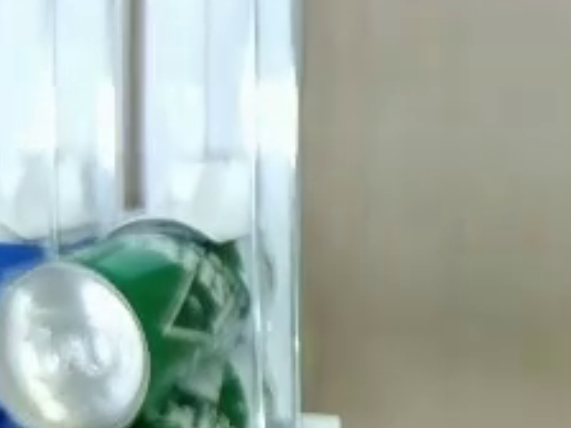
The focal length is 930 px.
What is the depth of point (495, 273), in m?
0.368
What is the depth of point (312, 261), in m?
0.379
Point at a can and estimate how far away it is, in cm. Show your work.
Pixel: (90, 337)
Endpoints: (65, 257), (167, 387)
Apparent span = √((167 − 65)² + (387 − 257)²) = 165 px
True span ≈ 4.7 cm
Depth = focal length × true span ÷ apparent span = 930 × 4.7 ÷ 165 = 26.5 cm
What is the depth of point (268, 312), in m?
0.378
